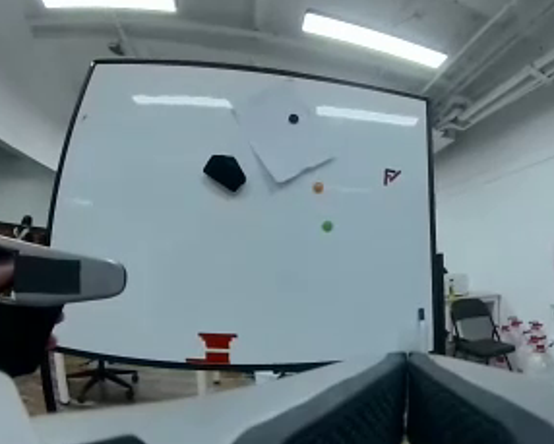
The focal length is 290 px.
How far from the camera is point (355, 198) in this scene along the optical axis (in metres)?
0.903

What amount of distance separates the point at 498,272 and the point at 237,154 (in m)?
3.287

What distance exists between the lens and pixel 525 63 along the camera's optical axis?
211.5cm

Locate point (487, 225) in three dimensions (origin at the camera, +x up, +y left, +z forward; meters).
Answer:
(-0.076, -2.556, 2.988)

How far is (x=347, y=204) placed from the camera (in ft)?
2.957

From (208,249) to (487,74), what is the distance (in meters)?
3.709

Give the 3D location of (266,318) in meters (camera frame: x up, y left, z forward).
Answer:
(-0.276, 0.040, 0.865)

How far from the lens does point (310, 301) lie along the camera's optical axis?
0.865 meters

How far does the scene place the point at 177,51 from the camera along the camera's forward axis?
387.5cm

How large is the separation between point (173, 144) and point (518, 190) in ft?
10.921

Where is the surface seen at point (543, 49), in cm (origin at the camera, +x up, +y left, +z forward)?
(179.8, -245.8, 179.0)

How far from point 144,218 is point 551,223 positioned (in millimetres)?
3179

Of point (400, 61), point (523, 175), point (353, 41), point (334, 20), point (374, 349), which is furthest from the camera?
point (400, 61)

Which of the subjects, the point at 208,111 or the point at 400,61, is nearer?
the point at 208,111

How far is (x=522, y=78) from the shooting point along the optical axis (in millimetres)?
1848

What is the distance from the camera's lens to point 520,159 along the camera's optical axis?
2.474 metres

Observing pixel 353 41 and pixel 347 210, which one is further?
pixel 353 41

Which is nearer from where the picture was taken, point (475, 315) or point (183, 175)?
point (183, 175)

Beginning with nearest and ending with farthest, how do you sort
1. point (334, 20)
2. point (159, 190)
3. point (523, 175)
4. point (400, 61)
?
point (159, 190)
point (334, 20)
point (523, 175)
point (400, 61)

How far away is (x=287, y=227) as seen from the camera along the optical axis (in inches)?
35.41

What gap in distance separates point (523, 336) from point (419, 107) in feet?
7.473

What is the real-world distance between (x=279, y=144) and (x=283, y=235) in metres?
0.285

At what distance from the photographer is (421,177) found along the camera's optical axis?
35.58 inches
